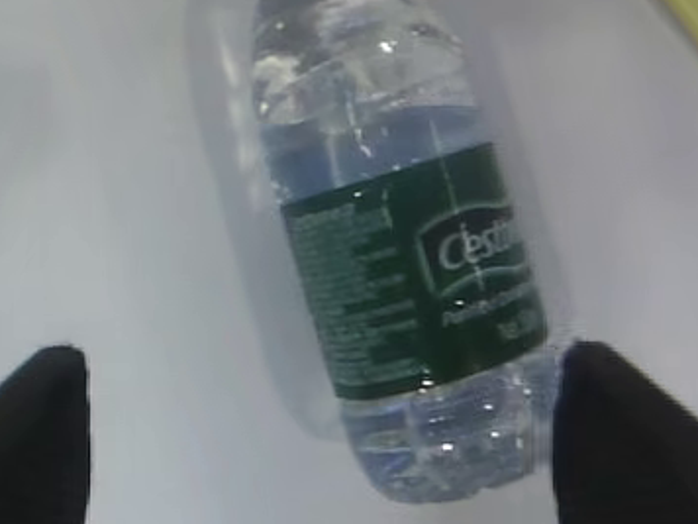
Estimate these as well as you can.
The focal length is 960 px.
<question>Left/right offset of the bottle with respect to the end effector? In centimetres, please.</question>
<answer>Relative to the jaws, the side-to-side position of the bottle is 1.5cm to the right.</answer>
<question>What distance separates the bottle from the camera? In centimetres, please.</question>
<answer>The camera's distance to the bottle comes out to 23.6cm.</answer>
